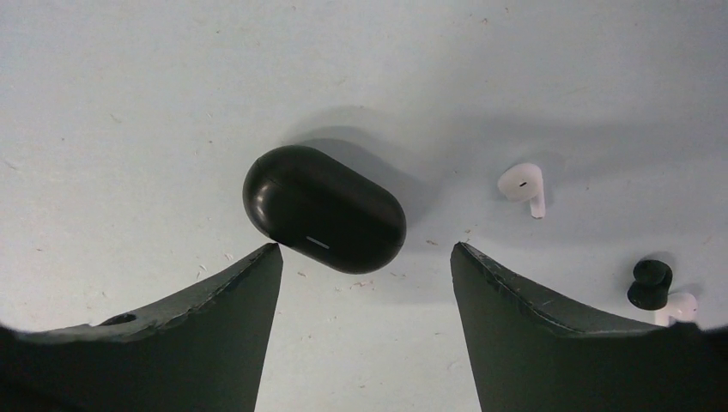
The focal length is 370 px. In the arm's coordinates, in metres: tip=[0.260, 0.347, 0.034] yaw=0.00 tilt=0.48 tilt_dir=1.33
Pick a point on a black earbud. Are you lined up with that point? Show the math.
Black earbud: pixel (648, 291)
Where the gripper would land: (365, 249)
Offset right in the picture ~ 0.149 m
Offset up in the picture ~ -0.040 m
Picture right, in the arm's axes = (cos(yaw), sin(yaw)) = (cos(0.00), sin(0.00)) = (1.000, 0.000)
Picture up, in the arm's axes = (-sin(yaw), cos(yaw)) = (0.000, 1.000)
Move = offset right * picture right + offset up * picture up = 0.149 * (1.000, 0.000) + (-0.040) * (0.000, 1.000) = (0.149, -0.040) m
Goal = tip + move = (0.260, 0.347) + (0.149, -0.040) = (0.409, 0.307) m
Length of the move = sqrt(0.149**2 + (-0.040)**2) = 0.154 m
Lined up (within 0.02 m)? 0.154 >= 0.02, so no
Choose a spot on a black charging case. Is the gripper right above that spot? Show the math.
Black charging case: pixel (317, 206)
Where the gripper would land: (365, 249)
Offset right in the picture ~ -0.018 m
Offset up in the picture ~ 0.022 m
Picture right, in the arm's axes = (cos(yaw), sin(yaw)) = (cos(0.00), sin(0.00)) = (1.000, 0.000)
Picture up, in the arm's axes = (-sin(yaw), cos(yaw)) = (0.000, 1.000)
Move = offset right * picture right + offset up * picture up = -0.018 * (1.000, 0.000) + 0.022 * (0.000, 1.000) = (-0.018, 0.022) m
Goal = tip + move = (0.260, 0.347) + (-0.018, 0.022) = (0.242, 0.369) m
Length of the move = sqrt((-0.018)**2 + 0.022**2) = 0.028 m
Lined up (within 0.02 m)? 0.028 >= 0.02, so no
